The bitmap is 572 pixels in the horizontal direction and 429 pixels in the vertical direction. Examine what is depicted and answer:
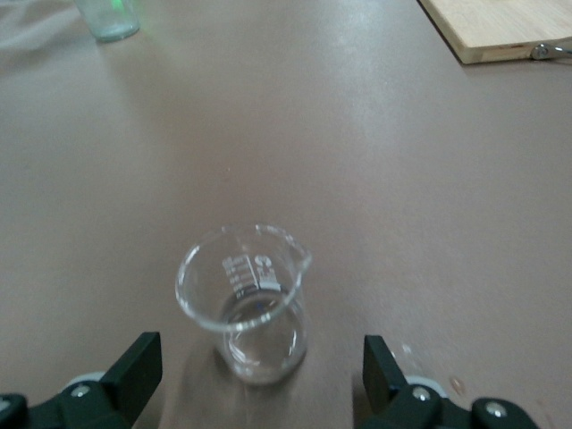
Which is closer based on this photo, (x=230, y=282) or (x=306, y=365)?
(x=306, y=365)

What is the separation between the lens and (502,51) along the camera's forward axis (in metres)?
0.322

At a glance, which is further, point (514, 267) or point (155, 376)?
point (514, 267)

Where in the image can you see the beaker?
(246, 309)

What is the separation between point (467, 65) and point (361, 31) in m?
0.143

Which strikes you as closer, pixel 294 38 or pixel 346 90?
pixel 346 90

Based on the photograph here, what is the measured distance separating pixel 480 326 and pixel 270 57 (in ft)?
1.148

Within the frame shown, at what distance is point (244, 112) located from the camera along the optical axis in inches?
12.60

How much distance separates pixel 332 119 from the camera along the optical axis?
0.967ft

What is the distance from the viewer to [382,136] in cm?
27.0

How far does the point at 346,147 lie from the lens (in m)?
0.266

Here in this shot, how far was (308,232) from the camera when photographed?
0.213 meters

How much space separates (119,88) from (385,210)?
1.094 feet

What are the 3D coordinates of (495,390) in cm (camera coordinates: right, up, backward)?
(8.7, -7.3, -14.4)

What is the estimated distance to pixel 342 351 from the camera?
0.162m

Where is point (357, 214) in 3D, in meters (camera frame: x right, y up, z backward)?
(0.043, 0.001, -0.219)

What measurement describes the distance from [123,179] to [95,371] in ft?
0.497

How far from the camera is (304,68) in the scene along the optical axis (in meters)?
0.367
